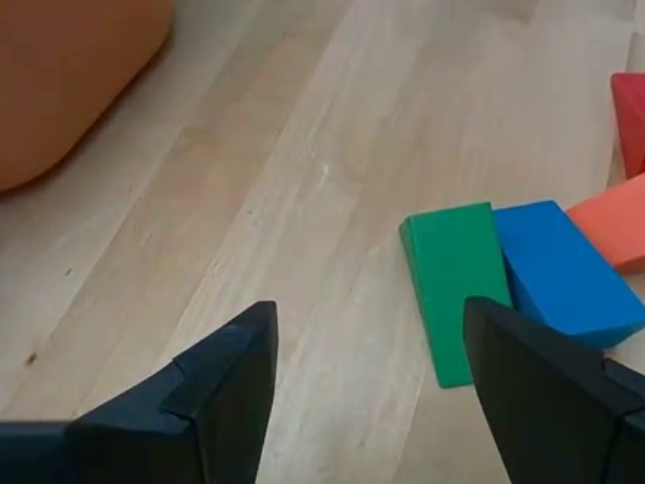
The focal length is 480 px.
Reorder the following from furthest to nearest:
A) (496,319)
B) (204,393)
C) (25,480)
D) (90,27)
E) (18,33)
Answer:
(90,27) → (18,33) → (496,319) → (204,393) → (25,480)

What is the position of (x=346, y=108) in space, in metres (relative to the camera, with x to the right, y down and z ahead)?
(0.011, -0.063, 0.225)

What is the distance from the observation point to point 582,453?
0.211ft

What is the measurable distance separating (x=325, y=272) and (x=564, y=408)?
12.4cm

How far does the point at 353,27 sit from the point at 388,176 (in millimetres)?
97

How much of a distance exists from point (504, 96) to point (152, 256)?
171 millimetres

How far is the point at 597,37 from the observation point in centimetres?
23.0

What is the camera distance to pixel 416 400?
161 millimetres

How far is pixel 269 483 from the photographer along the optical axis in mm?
154

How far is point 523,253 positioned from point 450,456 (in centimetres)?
7.3

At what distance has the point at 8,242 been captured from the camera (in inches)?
8.16

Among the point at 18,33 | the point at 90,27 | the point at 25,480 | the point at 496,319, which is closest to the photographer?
the point at 25,480

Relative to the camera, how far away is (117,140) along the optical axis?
0.229 metres

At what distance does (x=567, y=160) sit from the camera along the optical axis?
0.200 meters

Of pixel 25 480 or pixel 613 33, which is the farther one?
pixel 613 33

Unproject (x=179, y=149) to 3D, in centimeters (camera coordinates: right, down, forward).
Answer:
(-6.7, -4.3, 22.3)

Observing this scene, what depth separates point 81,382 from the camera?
0.574 ft

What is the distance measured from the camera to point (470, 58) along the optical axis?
0.761ft

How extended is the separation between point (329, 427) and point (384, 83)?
158mm

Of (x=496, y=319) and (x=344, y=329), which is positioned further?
(x=344, y=329)

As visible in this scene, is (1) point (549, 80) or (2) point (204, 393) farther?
(1) point (549, 80)

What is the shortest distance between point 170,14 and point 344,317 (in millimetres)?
186

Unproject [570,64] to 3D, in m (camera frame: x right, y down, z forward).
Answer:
(0.117, -0.084, 0.224)
